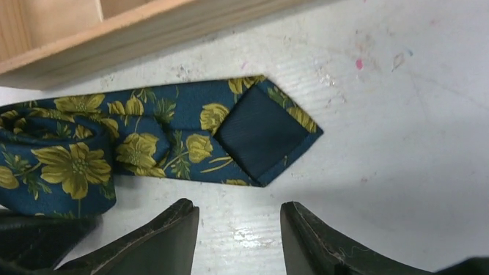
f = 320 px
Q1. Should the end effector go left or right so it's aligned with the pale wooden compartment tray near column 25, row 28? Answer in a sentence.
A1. In the photo, the pale wooden compartment tray near column 25, row 28 is found to the left of the gripper.

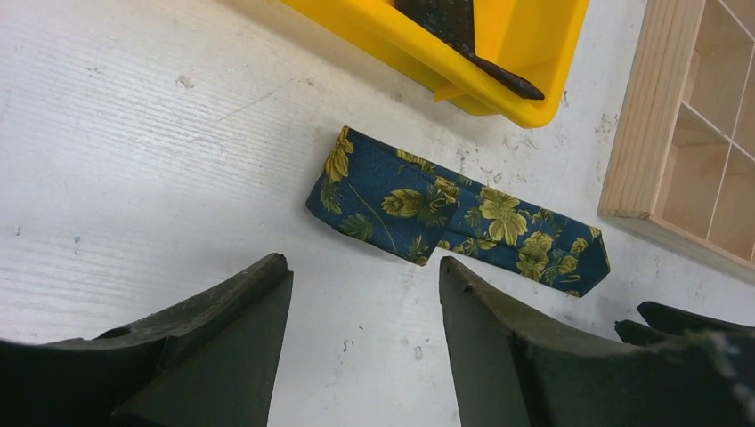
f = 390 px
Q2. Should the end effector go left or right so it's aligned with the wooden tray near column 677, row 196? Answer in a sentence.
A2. In the photo, the wooden tray near column 677, row 196 is found to the right of the gripper.

